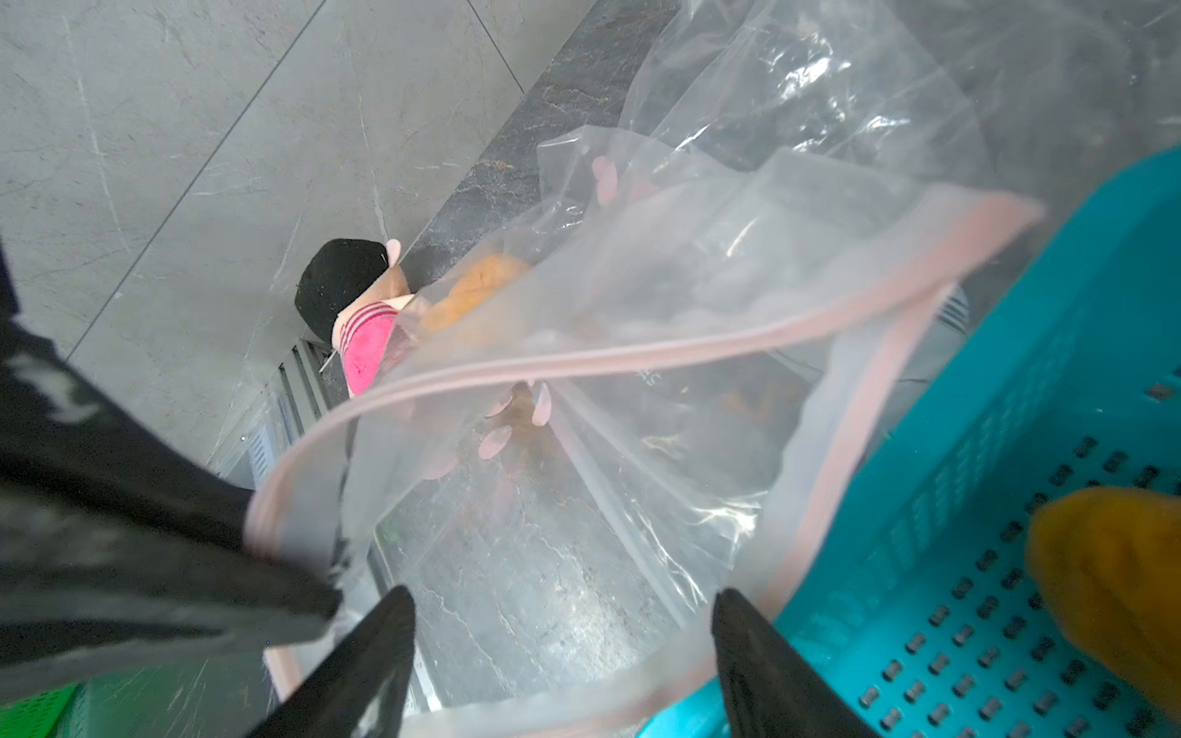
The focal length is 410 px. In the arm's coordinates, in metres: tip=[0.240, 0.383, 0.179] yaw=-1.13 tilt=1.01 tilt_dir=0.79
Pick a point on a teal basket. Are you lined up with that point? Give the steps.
Teal basket: at (1047, 419)
Spot straight below the gripper: (713, 597)
Gap right in the picture ≈ 0.152 m
Gap up in the picture ≈ 0.067 m
Picture right, in the arm's axes = (cos(yaw), sin(yaw)) = (cos(-1.13), sin(-1.13)) = (0.427, -0.904)
Picture up, in the arm's axes = (-sin(yaw), cos(yaw)) = (0.904, 0.427)
Move = gap right × picture right + gap up × picture up = 0.152 × (0.427, -0.904) + 0.067 × (0.904, 0.427) = (0.125, -0.109) m
Target = tip + move = (0.240, 0.383) + (0.125, -0.109) = (0.365, 0.274) m
Distance to move = √(0.125² + (-0.109)²) = 0.166 m
Lined up (within 0.02 m)? 0.166 ≥ 0.02, so no
